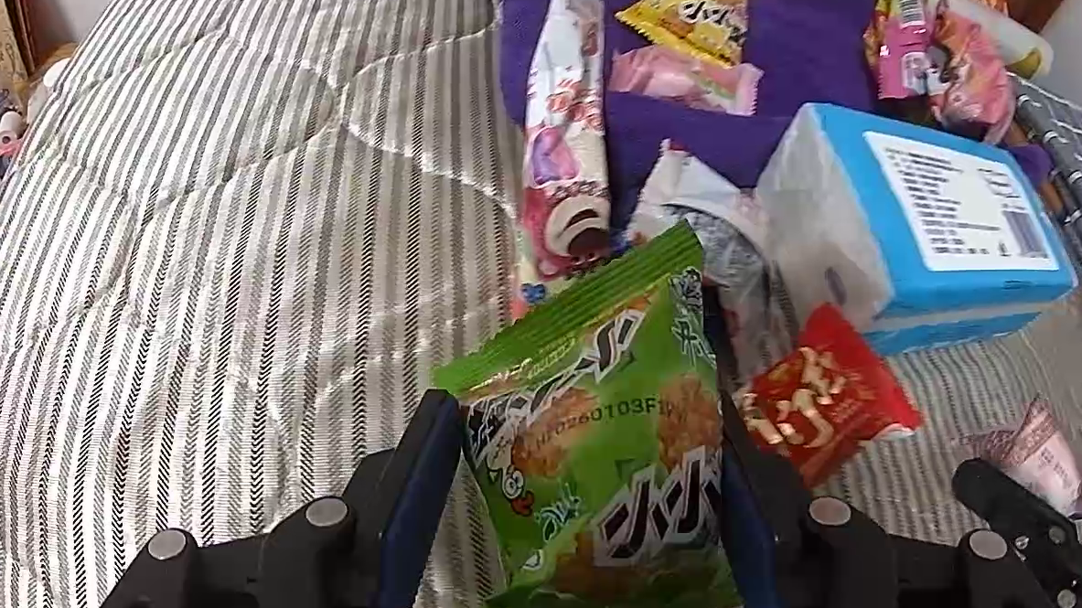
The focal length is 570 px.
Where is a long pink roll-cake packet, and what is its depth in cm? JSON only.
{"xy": [568, 129], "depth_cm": 18.0}
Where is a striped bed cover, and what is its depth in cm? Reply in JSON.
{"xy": [202, 220], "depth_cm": 17.7}
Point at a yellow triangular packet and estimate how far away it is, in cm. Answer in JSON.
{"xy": [696, 15], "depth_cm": 26.8}
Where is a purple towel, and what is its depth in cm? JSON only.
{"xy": [806, 10], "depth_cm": 36.9}
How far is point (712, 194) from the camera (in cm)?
19.2
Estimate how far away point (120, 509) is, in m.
0.116
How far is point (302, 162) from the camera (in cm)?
20.2
